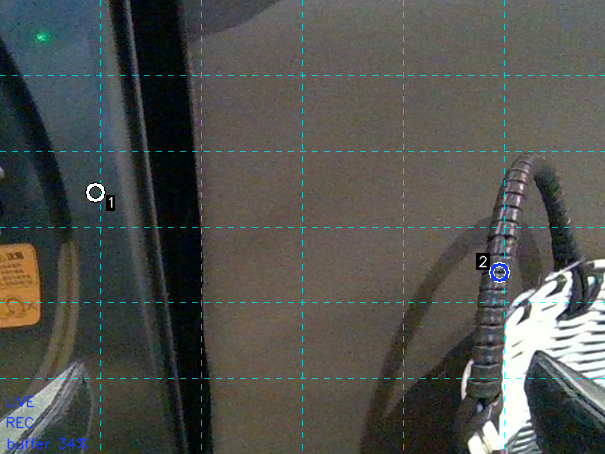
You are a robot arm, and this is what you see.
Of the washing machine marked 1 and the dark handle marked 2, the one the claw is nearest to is the dark handle.
